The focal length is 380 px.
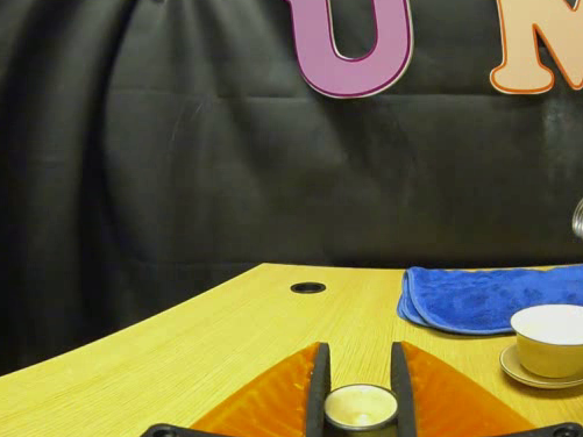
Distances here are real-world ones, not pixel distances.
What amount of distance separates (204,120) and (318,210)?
30.2cm

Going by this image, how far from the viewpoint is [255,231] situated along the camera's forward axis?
2.407 ft

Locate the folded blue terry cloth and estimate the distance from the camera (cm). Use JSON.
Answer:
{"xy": [502, 295], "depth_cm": 36.4}

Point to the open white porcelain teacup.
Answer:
(562,337)

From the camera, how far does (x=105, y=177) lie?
629 mm

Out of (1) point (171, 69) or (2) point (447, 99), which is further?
(1) point (171, 69)

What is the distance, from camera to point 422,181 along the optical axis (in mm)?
607

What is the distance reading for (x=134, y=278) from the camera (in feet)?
2.24

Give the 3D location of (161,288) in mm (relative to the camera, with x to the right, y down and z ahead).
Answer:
(-260, 159, 695)

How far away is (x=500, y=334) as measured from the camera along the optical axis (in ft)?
1.05

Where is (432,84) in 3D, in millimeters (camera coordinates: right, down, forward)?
(229, -254, 547)

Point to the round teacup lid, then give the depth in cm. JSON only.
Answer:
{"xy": [361, 408], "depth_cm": 10.2}

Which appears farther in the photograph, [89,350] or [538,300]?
[538,300]

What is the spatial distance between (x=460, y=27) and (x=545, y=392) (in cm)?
60.9

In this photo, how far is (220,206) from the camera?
721 millimetres

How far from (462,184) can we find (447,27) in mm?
314

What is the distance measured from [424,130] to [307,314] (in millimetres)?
387

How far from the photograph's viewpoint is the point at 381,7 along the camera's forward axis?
19.24 inches

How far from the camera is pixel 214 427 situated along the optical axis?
9.1cm

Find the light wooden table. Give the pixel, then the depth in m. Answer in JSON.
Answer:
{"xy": [106, 364], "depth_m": 0.279}

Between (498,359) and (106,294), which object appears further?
(106,294)
